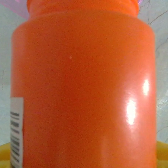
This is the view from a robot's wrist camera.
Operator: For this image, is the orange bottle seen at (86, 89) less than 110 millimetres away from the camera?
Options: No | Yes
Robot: Yes
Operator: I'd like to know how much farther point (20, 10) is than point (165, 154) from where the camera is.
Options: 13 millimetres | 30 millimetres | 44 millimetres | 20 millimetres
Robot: 44 millimetres
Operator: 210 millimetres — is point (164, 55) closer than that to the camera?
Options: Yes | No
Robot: Yes
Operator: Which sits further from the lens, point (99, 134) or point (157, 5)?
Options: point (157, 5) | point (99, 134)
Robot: point (157, 5)
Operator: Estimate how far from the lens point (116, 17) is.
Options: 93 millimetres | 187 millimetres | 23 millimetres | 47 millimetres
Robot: 47 millimetres
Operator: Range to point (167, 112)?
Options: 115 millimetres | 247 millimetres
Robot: 115 millimetres
